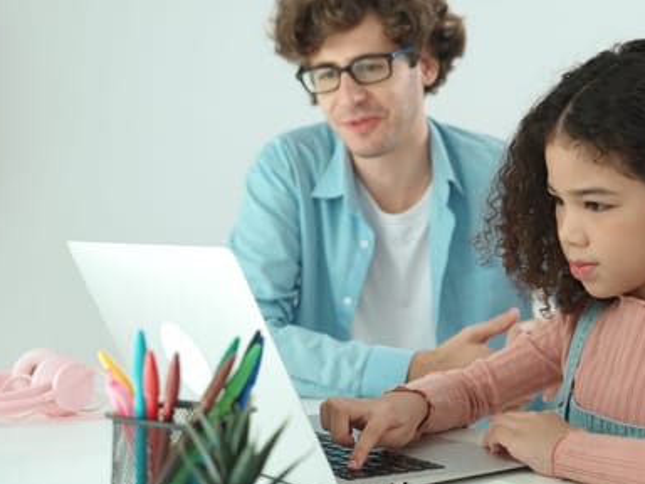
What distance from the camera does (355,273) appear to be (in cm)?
208

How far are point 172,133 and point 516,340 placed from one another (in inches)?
61.0

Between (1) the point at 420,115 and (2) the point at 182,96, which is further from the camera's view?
(2) the point at 182,96

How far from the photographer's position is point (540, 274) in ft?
4.78

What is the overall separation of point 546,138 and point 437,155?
2.70 feet

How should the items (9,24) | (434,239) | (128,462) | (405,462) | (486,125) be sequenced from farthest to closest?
(486,125)
(9,24)
(434,239)
(405,462)
(128,462)

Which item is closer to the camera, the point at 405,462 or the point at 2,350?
the point at 405,462

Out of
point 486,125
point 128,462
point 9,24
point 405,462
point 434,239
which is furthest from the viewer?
point 486,125

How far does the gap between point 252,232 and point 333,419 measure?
0.88 m

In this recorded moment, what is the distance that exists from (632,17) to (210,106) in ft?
4.68

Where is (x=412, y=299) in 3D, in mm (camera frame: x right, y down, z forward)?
(162, 105, 2110)

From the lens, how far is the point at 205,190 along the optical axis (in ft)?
9.48

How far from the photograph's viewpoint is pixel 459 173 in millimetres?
2162

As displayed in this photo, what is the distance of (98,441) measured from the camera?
4.39ft

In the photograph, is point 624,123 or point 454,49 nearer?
point 624,123

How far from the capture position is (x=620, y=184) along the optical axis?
3.99ft

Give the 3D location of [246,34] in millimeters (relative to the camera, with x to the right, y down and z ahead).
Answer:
(-187, -510, 2890)

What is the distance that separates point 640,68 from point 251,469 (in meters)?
0.72

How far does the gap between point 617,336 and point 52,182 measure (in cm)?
168

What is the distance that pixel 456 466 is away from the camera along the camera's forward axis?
1.14 meters

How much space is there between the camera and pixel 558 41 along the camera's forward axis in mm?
3383

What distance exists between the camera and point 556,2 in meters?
3.37

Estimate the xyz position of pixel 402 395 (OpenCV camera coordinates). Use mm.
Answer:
(87, 168, 1276)
